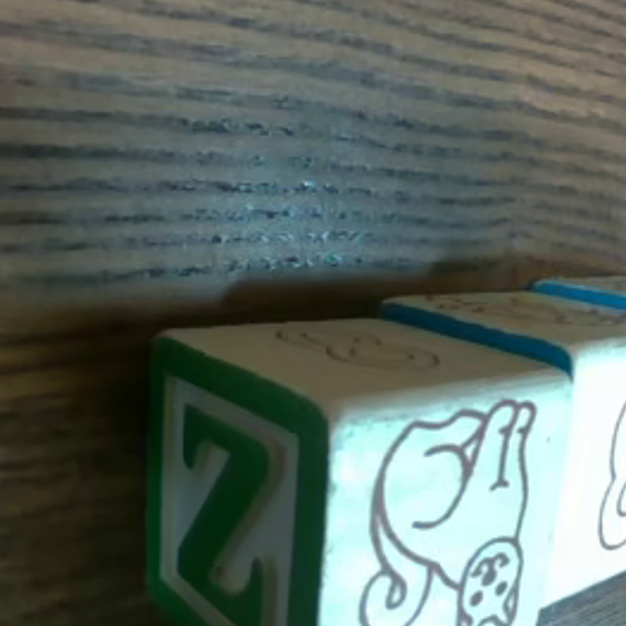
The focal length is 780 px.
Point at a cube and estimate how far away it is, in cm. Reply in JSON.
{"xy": [360, 434], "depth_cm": 5.7}
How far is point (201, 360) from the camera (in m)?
0.07
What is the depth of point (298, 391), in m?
0.06
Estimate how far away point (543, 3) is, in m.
0.10
